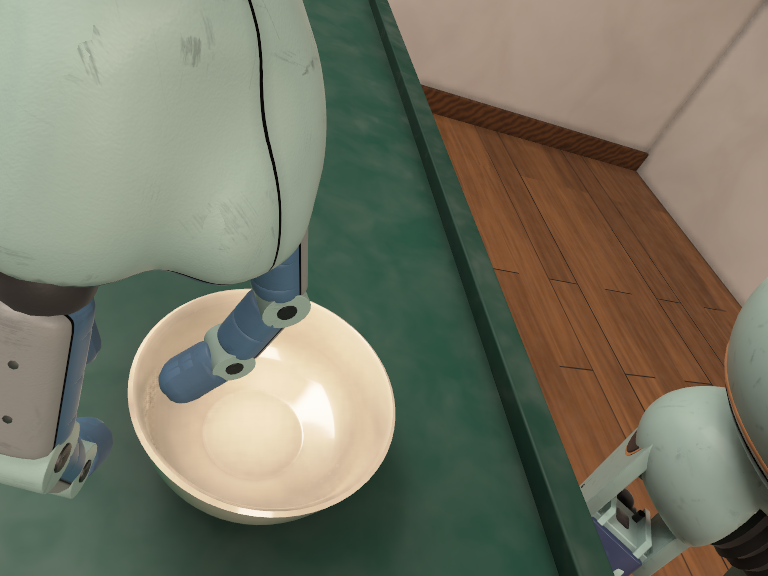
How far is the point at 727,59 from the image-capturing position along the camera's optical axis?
8.788ft

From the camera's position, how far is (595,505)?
603mm

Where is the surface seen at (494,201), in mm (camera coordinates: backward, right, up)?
(-2292, 454, 356)

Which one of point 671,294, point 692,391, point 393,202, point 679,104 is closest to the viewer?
point 393,202

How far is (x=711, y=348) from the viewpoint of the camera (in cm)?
210.3

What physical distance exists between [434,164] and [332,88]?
17.2cm

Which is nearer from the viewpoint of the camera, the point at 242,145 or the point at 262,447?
the point at 242,145

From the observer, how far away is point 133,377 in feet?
0.821

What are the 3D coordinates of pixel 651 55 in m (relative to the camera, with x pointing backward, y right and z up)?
(-2.656, 1.274, 1.107)

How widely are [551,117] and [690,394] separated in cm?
250.8

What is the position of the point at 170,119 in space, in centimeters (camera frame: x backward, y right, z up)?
(-9.5, -3.6, 2.9)

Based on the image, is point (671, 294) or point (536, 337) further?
point (671, 294)

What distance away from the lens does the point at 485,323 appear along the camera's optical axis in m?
0.430

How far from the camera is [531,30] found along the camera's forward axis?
2.484 metres

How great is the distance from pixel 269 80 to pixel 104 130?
0.102 ft

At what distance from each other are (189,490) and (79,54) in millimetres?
186

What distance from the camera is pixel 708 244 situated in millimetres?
2627

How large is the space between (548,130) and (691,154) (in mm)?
716

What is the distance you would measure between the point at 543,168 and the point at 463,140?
1.408 ft

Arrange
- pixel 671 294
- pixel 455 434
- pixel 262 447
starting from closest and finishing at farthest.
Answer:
pixel 262 447 → pixel 455 434 → pixel 671 294

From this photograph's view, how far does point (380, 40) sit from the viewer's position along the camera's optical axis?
810 mm

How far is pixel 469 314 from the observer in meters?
0.451
